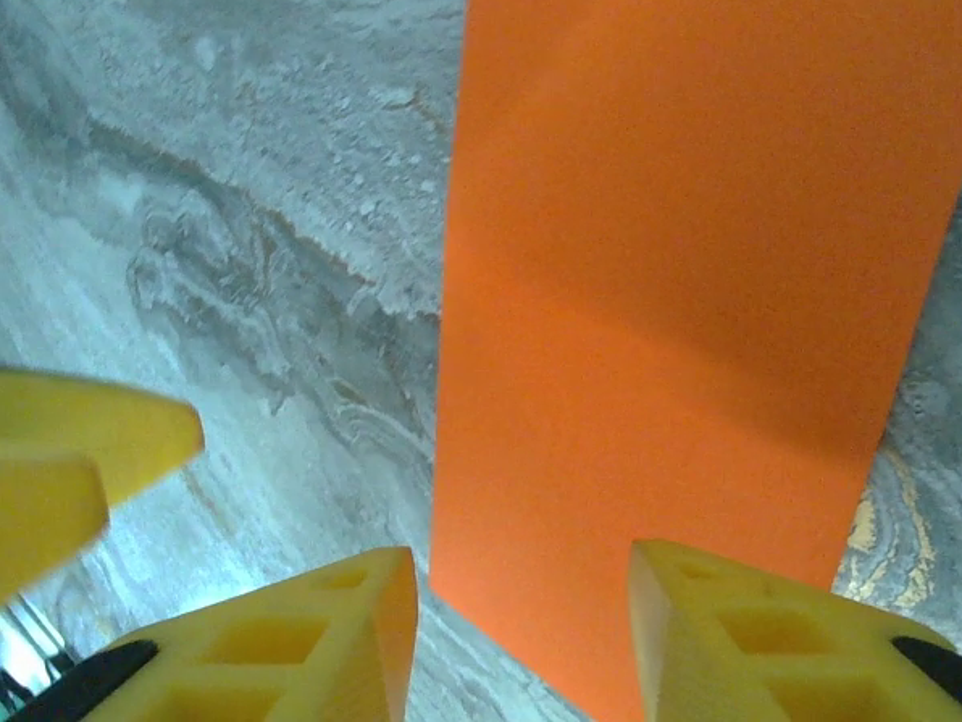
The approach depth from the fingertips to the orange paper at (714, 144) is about 1.9 in.
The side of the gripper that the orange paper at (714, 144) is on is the right.
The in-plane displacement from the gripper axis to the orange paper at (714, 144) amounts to 1.4 in right and 2.1 in up.
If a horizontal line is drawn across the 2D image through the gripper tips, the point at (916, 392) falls above it.
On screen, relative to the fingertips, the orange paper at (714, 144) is higher.
